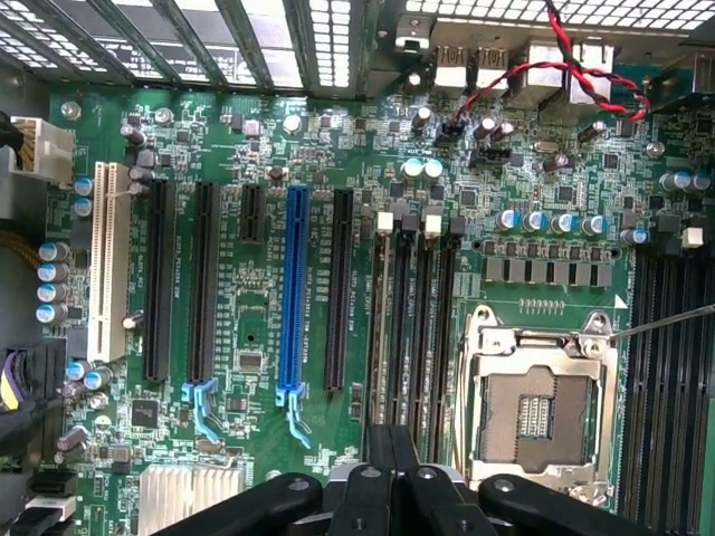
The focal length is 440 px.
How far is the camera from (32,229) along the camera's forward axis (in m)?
0.196

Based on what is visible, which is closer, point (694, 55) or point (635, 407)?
point (694, 55)

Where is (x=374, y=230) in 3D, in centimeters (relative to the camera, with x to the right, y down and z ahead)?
(0.8, -2.0, 20.5)

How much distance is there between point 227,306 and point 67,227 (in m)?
0.082

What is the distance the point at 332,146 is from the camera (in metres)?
0.204

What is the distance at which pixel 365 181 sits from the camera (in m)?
0.205

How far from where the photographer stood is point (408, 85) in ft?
0.641

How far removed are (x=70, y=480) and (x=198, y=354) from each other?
8.4 cm

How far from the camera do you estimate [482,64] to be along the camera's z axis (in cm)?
18.8

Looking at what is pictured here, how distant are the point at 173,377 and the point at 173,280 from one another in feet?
0.149

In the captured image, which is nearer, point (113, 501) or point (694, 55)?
point (694, 55)

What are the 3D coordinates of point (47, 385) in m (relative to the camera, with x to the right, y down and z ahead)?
(-0.135, 0.049, 0.190)

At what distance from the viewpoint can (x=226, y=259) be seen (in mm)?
204

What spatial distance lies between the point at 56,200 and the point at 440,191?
0.177 metres

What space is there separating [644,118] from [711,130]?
33 millimetres

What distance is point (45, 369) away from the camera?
189 mm

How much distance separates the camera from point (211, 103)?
20.2cm

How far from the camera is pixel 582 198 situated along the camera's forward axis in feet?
0.682

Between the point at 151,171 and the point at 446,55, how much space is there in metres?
0.141

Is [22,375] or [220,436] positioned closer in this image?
[22,375]

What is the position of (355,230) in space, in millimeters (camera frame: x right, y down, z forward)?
(0, -20, 205)
